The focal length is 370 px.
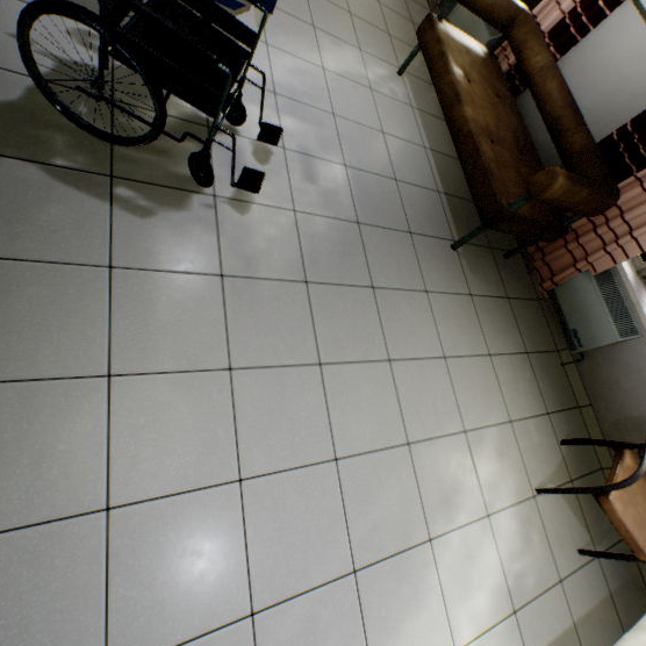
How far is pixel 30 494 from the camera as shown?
51.9 inches

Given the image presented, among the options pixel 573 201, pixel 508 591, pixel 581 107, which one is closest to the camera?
pixel 508 591

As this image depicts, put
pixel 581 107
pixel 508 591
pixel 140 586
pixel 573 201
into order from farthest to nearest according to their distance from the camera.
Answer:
1. pixel 581 107
2. pixel 573 201
3. pixel 508 591
4. pixel 140 586

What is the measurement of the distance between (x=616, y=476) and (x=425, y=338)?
1.44 meters

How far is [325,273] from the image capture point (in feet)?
7.57

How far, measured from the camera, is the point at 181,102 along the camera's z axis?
222cm

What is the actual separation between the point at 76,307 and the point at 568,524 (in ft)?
10.8

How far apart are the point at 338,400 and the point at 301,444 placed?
32 centimetres

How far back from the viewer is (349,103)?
121 inches

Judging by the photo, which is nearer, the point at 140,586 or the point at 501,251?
the point at 140,586

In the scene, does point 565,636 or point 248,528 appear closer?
point 248,528

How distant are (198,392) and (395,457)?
3.73 ft

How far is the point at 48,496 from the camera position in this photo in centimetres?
134

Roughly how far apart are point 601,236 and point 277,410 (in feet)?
9.54

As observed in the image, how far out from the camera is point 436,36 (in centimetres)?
311

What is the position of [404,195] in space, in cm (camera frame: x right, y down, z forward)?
(67, -104, 301)

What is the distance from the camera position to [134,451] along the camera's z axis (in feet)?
4.94

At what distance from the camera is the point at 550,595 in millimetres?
2292

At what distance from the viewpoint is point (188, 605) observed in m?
1.42

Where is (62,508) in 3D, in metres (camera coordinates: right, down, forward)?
(-0.92, 0.65, 1.34)

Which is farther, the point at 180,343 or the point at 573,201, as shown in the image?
the point at 573,201

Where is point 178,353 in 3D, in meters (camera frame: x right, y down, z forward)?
(-0.66, 0.14, 1.72)

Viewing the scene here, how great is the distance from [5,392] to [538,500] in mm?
3031
